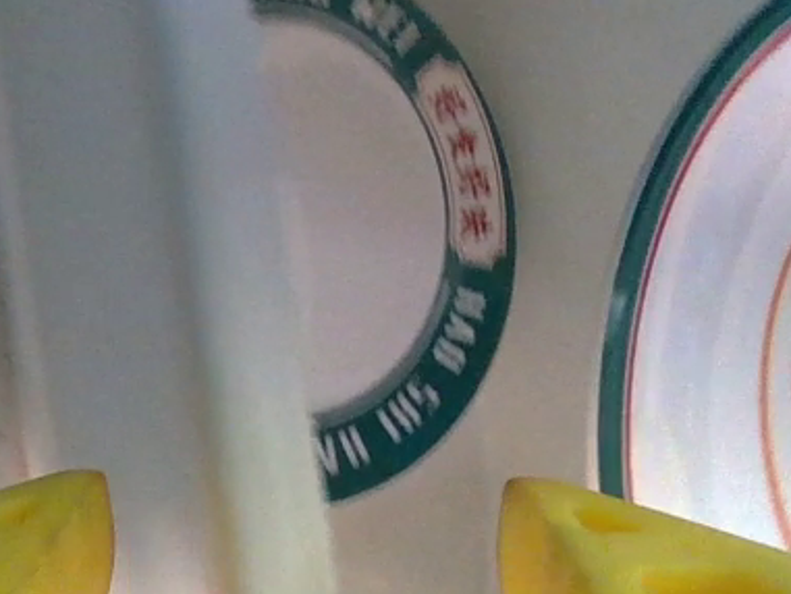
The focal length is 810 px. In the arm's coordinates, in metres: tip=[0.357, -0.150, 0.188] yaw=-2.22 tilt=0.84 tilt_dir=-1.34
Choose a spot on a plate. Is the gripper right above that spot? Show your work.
Plate: at (779, 401)
Spot straight below the gripper: (303, 520)
Offset right in the image ~ 0.085 m
Offset up in the image ~ 0.010 m
Image right, in the arm's axes = (cos(yaw), sin(yaw)) = (cos(-2.22), sin(-2.22)) = (-0.605, -0.797)
Image up, in the arm's axes = (-sin(yaw), cos(yaw)) = (0.797, -0.605)
Move = offset right * image right + offset up * image up = 0.085 * (-0.605, -0.797) + 0.010 * (0.797, -0.605) = (-0.043, -0.074) m
New position = tip + move = (0.357, -0.150) + (-0.043, -0.074) = (0.314, -0.224) m
Distance to move = sqrt((-0.043)**2 + (-0.074)**2) = 0.086 m
Lined up (within 0.02 m)? 0.086 >= 0.02, so no
